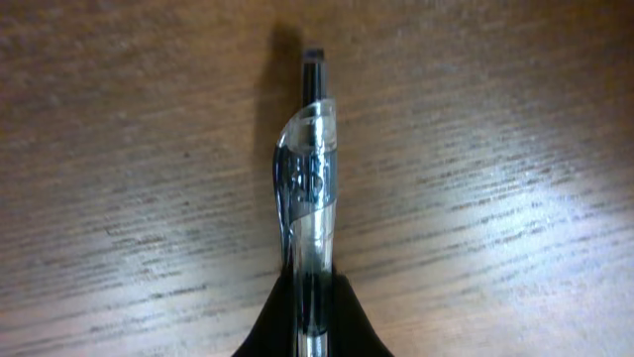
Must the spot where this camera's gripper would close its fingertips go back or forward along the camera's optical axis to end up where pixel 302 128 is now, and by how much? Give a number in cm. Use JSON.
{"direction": "back", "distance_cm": 2.3}

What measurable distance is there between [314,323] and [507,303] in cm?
6.9

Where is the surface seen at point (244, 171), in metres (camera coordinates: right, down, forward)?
(-0.019, -0.002, 0.081)

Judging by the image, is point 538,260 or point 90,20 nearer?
point 90,20

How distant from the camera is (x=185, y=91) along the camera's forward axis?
7.2 cm

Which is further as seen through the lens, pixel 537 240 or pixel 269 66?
pixel 537 240

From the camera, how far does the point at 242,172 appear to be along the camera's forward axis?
82 millimetres

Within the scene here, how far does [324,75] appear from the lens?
0.07 meters

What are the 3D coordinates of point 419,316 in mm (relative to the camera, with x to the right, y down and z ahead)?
(34, 46, 108)

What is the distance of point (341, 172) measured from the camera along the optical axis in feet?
0.27

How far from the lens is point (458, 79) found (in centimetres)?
7.5

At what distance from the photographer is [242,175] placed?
0.08 m

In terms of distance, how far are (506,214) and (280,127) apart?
0.226ft

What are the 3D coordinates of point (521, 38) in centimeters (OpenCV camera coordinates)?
(4.6, -3.2, 7.2)

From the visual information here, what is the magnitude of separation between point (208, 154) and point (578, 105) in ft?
0.30

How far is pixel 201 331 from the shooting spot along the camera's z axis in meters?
0.10

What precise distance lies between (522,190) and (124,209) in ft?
0.35

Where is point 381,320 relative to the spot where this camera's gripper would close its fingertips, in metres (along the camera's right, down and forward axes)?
(0.022, 0.014, 0.012)

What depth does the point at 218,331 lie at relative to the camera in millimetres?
104

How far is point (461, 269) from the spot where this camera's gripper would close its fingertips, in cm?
4.6

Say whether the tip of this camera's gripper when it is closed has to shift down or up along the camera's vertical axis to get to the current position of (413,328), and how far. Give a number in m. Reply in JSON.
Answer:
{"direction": "down", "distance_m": 0.018}

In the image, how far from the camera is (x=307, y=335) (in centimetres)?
8.6
